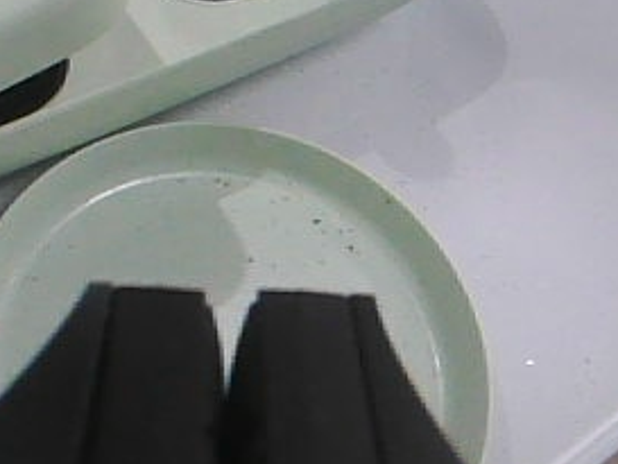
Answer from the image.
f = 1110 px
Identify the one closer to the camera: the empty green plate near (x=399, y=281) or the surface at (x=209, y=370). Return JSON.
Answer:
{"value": "surface at (x=209, y=370)"}
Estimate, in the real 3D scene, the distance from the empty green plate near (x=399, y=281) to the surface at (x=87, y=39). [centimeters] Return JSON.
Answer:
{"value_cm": 15.8}
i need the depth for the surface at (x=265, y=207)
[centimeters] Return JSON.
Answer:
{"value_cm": 43.7}
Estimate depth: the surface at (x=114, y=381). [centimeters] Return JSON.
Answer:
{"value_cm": 9.7}
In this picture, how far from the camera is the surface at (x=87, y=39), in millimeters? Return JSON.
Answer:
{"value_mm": 345}
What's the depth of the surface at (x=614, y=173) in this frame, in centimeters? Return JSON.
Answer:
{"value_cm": 49.6}
